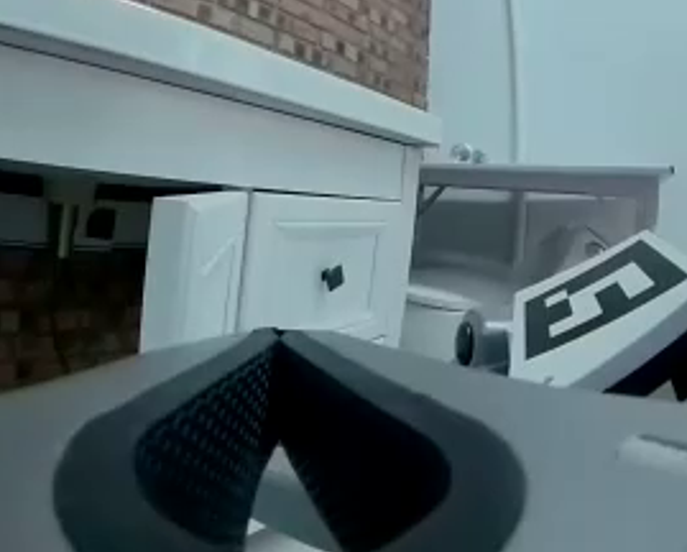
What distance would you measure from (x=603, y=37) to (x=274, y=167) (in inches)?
55.26

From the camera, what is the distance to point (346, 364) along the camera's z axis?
0.099 m

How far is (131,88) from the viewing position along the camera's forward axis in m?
0.276

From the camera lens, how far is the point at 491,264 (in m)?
1.439

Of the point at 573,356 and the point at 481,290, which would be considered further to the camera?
the point at 481,290

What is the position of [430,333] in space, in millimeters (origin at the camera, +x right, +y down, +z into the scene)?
(211, 144, 987)

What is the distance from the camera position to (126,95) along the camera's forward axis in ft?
0.905

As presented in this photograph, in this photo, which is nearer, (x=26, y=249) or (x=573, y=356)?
(x=573, y=356)

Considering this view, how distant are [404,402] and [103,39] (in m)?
0.307

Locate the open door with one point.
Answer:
[200,264]

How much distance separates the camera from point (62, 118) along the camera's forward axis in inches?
9.60

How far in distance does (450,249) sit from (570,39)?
0.918 metres

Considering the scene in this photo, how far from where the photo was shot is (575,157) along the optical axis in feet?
4.112

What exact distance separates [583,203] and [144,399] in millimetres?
1464

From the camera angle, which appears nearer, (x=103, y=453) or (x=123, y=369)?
(x=103, y=453)

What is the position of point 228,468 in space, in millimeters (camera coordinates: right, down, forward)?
(-27, 50, 97)

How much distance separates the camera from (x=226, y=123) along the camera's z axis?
360 millimetres

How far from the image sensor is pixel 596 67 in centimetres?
113.8
